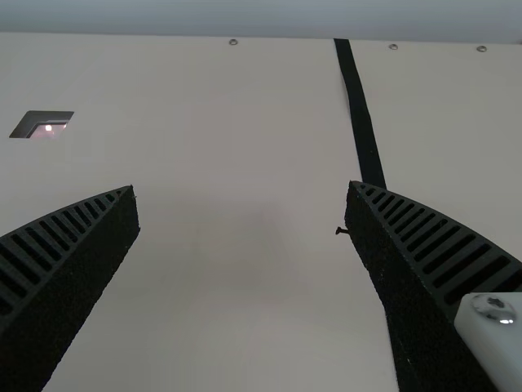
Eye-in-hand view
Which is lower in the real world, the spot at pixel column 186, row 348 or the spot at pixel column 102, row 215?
the spot at pixel column 186, row 348
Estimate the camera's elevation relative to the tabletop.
0.270 m
